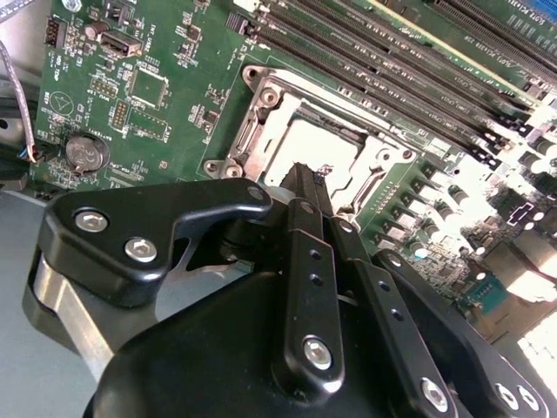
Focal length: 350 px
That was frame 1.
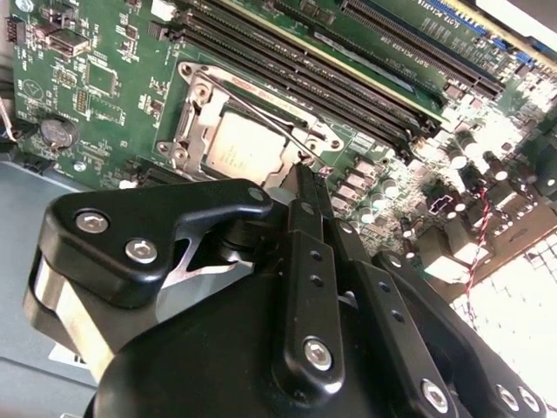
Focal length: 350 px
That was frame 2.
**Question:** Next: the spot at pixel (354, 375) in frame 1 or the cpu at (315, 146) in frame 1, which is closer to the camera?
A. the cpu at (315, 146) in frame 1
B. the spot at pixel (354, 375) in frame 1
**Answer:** B.

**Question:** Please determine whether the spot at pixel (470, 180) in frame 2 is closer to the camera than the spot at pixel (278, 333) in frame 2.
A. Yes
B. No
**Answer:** B.

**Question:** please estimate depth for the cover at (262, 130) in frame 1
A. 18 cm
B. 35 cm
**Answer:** A.

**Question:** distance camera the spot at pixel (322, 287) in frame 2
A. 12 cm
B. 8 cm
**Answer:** B.

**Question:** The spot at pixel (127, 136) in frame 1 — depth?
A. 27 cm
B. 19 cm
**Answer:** B.

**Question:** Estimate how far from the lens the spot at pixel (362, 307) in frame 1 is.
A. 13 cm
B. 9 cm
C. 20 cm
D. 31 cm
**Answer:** B.

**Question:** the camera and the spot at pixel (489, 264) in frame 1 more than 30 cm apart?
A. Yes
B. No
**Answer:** B.

